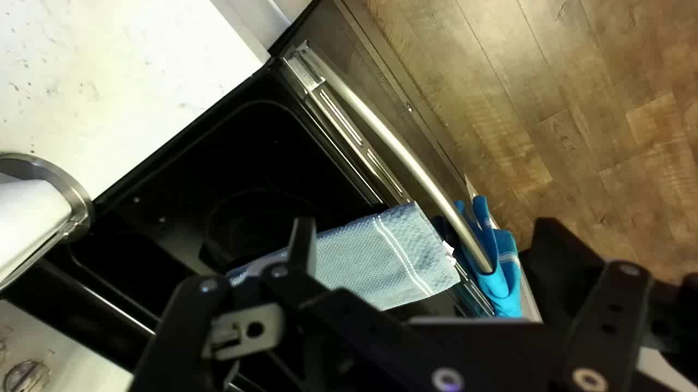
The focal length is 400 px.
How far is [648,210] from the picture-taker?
1650 millimetres

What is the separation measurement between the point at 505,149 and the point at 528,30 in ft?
1.415

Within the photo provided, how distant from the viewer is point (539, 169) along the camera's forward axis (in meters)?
1.568

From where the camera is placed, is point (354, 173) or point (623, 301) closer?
point (623, 301)

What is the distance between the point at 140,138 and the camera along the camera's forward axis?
1.888 feet

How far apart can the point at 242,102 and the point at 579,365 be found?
0.516 m

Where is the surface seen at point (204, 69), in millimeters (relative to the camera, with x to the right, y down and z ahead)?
(-187, -162, 510)

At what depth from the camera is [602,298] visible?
0.313 ft

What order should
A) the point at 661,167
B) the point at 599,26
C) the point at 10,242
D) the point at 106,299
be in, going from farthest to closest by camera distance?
the point at 661,167, the point at 599,26, the point at 106,299, the point at 10,242

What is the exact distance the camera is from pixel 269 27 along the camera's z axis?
2.021ft

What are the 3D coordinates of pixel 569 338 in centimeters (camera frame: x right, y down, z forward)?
(4.3, 2.8, 7.9)

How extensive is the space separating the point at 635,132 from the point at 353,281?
1.356m

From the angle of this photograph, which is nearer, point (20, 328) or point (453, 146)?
point (20, 328)

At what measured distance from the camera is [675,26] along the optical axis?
1.248 meters

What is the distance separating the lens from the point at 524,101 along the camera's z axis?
141.3cm

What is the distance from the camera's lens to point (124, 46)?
50.0 cm

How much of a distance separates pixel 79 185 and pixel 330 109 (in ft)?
1.343

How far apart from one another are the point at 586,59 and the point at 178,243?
1.357 meters

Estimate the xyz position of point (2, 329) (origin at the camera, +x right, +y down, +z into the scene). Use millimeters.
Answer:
(-506, 194, 582)

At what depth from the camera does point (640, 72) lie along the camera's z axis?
1.337 m

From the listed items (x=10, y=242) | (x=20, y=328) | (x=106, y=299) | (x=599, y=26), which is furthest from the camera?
(x=599, y=26)

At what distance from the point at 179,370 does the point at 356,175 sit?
498 millimetres

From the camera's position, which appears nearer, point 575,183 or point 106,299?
point 106,299
